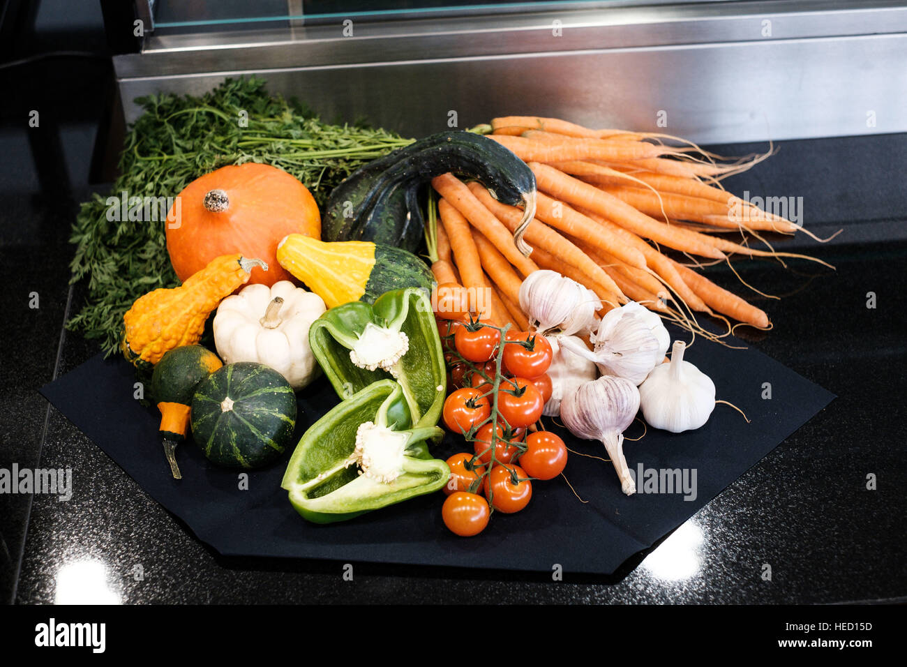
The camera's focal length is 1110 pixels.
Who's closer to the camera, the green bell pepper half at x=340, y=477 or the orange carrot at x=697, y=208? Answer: Of the two, the green bell pepper half at x=340, y=477 and the orange carrot at x=697, y=208, the one nearest the camera is the green bell pepper half.
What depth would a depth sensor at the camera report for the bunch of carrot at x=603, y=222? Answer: From where the picture was taken, the bunch of carrot at x=603, y=222 is about 0.899 meters away.
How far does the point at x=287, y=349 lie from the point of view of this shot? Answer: As far as I can tell, the point at x=287, y=349 is 0.746 meters from the camera.
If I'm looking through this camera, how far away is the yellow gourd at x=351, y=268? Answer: The z-distance from the camera to the yellow gourd at x=351, y=268 is 0.791 meters.
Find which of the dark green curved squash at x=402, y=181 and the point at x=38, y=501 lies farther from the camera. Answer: Between the dark green curved squash at x=402, y=181 and the point at x=38, y=501, the object deeper in the scene is the dark green curved squash at x=402, y=181.
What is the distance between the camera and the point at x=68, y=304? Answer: From the lens, the point at x=68, y=304 is about 0.850 meters away.
